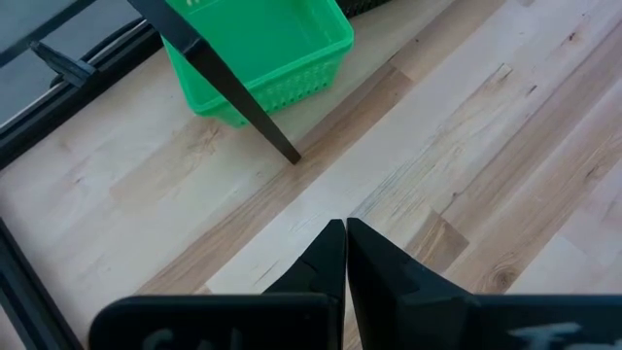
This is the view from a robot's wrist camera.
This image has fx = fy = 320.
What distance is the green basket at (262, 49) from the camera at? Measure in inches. 12.4 in
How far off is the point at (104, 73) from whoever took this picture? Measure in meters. 0.316 m
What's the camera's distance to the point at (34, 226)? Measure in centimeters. 29.0 cm
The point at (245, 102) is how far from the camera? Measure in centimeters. 16.8 cm
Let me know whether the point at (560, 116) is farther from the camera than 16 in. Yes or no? No
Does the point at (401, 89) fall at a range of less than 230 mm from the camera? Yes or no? No
